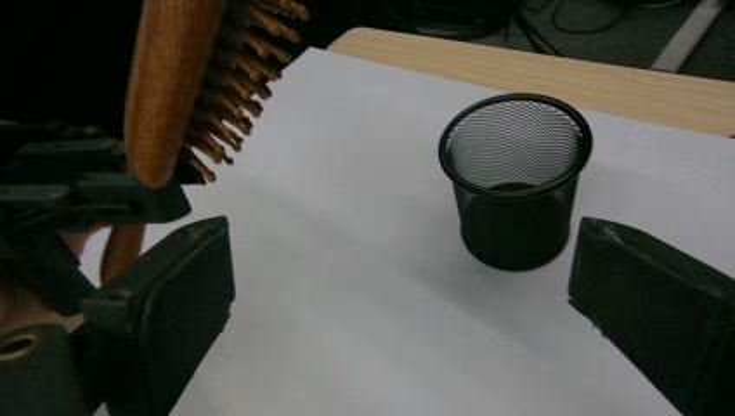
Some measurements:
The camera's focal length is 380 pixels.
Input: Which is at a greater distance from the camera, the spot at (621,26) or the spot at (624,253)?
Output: spot at (621,26)
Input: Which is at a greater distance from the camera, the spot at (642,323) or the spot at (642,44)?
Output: spot at (642,44)
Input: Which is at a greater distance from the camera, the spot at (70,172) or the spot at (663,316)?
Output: spot at (70,172)
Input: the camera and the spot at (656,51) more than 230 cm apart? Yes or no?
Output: No.
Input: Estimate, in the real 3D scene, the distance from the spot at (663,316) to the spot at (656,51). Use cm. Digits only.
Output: 160.0
